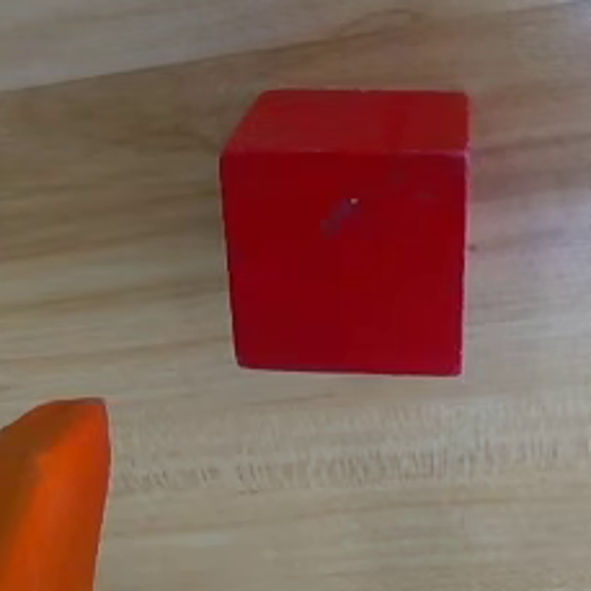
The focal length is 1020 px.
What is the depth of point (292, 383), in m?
0.23
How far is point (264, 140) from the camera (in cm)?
15.8
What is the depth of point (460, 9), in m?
0.19
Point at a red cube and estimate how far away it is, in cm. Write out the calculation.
Location: (344, 181)
Edge pixels: (225, 233), (465, 233)
Apparent size = 465 − 225 = 240 px
Actual size ≈ 3.7 cm
Distance = focal length × actual size / apparent size = 1020 × 3.7 / 240 = 15.7 cm
